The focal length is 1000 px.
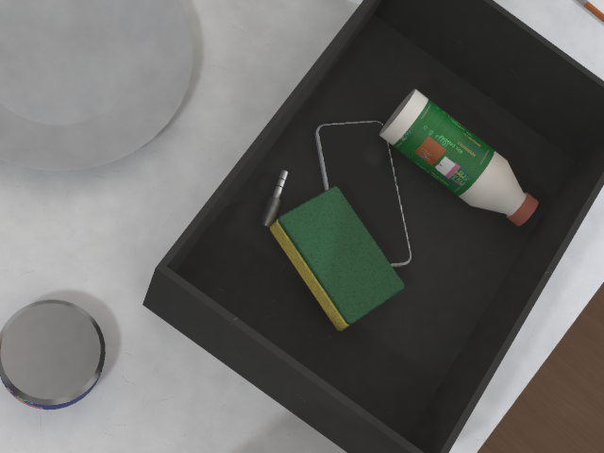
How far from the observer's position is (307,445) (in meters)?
0.85

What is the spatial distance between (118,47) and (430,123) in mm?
294

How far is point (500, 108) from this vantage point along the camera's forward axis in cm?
99.4

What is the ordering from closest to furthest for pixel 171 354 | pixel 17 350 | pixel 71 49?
pixel 17 350
pixel 171 354
pixel 71 49

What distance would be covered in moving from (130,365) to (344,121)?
0.31 metres

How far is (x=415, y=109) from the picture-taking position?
2.954 ft

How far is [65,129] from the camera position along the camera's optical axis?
880 millimetres

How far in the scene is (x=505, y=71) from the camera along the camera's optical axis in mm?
947

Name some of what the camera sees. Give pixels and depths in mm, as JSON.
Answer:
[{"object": "bottle", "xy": [457, 158], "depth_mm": 904}, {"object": "phone", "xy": [365, 182], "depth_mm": 926}]

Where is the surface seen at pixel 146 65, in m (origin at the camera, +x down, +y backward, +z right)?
(-0.147, -0.915, -0.142)

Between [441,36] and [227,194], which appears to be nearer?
[227,194]

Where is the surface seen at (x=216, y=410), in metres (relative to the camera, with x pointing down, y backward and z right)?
(0.155, -0.842, -0.072)

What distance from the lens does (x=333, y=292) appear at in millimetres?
849

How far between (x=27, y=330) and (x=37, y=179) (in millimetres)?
145

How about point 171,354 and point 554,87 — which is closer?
point 171,354

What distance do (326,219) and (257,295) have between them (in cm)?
9.0

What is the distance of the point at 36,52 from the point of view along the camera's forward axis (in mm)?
898

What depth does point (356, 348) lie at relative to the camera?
883 millimetres
